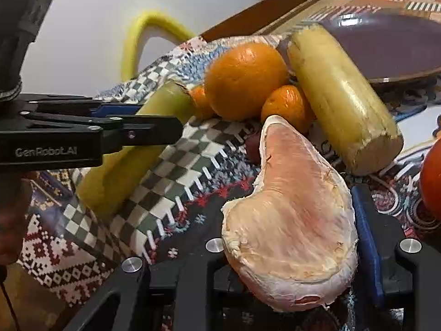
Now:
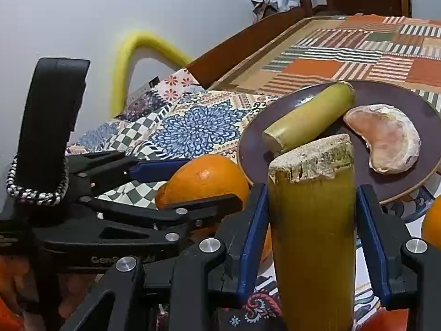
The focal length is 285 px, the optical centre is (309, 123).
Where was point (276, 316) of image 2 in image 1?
hidden
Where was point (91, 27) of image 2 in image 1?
[102, 5]
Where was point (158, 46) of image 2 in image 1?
[167, 25]
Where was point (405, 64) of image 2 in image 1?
hidden
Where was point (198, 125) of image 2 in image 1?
hidden
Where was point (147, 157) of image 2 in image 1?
[175, 82]
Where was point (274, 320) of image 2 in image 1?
hidden
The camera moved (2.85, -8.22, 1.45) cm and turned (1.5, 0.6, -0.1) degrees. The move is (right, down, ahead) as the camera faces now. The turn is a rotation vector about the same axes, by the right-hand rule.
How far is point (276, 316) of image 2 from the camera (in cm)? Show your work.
In image 1: hidden, so can't triangulate
Depth ≈ 14.7 cm
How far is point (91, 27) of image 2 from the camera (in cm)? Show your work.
In image 1: (102, 5)
Lens distortion: too large to triangulate
Depth ≈ 93.1 cm
